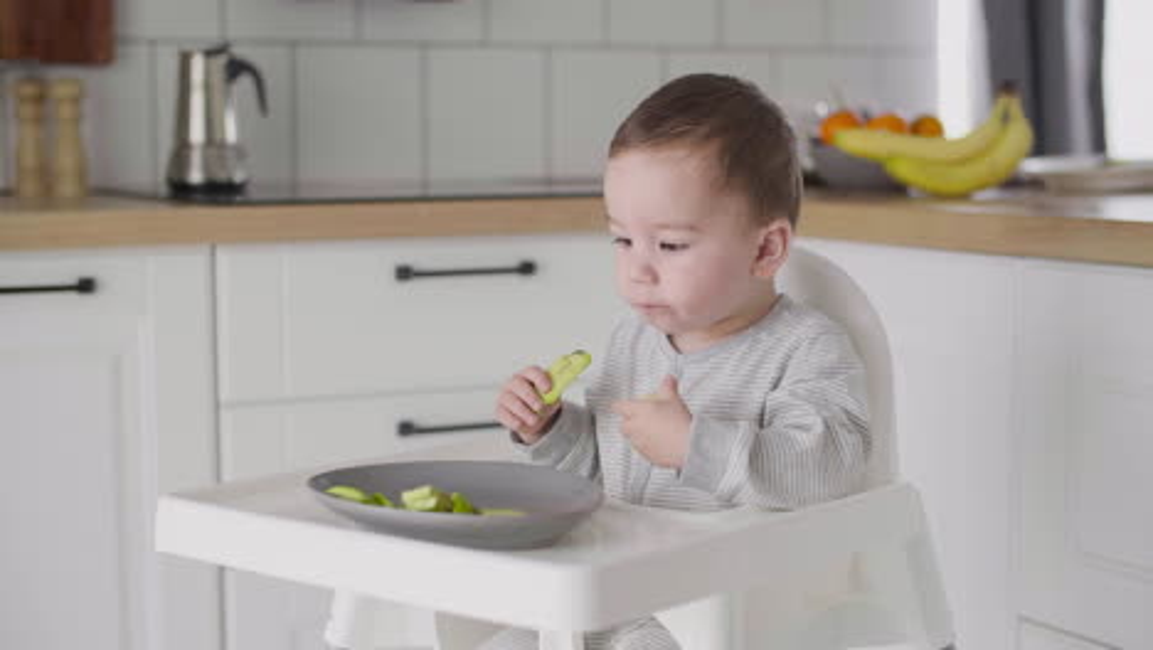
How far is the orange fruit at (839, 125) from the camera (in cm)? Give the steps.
Edge pixels: (819, 136), (858, 115)
Actual size ≈ 6.2 cm
Size in pixels = √((858 − 819)² + (136 − 115)²) = 44 px
Focal length ≈ 1850 px
Distance = focal length × actual size ÷ size in pixels = 1850 × 6.2 ÷ 44 = 260.7 cm
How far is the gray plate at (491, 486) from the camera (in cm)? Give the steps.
Edge pixels: (316, 499), (603, 499)
Actual size ≈ 20.3 cm
Size in pixels = 603 − 316 = 287 px
Distance = focal length × actual size ÷ size in pixels = 1850 × 20.3 ÷ 287 = 130.9 cm
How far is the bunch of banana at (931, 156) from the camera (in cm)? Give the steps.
Edge pixels: (831, 145), (1021, 101)
Actual size ≈ 25.3 cm
Size in pixels = √((1021 − 831)² + (145 − 101)²) = 195 px
Distance = focal length × actual size ÷ size in pixels = 1850 × 25.3 ÷ 195 = 240.0 cm
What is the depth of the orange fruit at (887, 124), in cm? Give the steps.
Edge pixels: (866, 120), (909, 128)
Actual size ≈ 6.0 cm
Size in pixels = √((909 − 866)² + (128 − 120)²) = 44 px
Distance = focal length × actual size ÷ size in pixels = 1850 × 6.0 ÷ 44 = 252.3 cm
